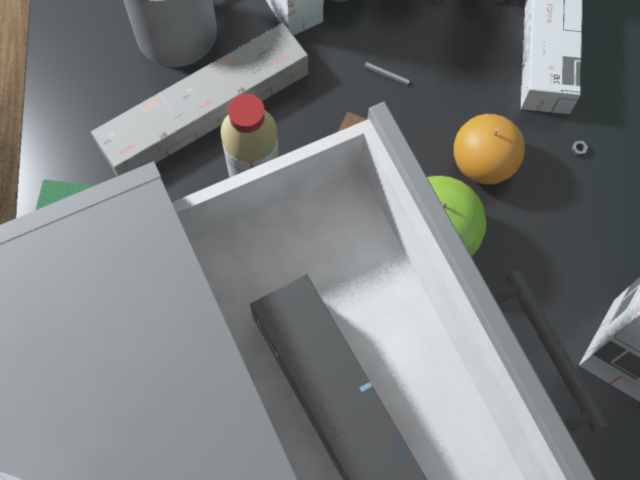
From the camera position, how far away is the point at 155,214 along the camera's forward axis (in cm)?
58.6

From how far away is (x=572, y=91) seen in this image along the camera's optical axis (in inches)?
34.83

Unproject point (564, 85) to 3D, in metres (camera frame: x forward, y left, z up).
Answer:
(0.887, -0.231, 0.146)

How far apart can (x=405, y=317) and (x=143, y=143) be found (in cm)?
33.9

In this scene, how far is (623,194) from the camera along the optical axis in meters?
0.893

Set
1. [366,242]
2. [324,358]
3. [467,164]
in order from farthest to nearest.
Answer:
[467,164] > [366,242] > [324,358]

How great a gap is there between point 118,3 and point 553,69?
44.0cm

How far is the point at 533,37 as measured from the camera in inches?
35.60

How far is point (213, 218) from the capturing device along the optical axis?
65.2 cm

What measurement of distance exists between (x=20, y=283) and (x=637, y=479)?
53.9 centimetres

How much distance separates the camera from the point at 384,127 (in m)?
0.623

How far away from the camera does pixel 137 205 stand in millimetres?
588

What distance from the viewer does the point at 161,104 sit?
34.64 inches

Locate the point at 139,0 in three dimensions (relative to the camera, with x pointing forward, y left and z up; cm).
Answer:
(83.4, 16.0, 21.3)

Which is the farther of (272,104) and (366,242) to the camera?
(272,104)

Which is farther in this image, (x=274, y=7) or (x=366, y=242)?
(x=274, y=7)

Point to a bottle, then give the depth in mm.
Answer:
[248, 135], 790 mm

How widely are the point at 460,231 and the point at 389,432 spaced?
260 mm
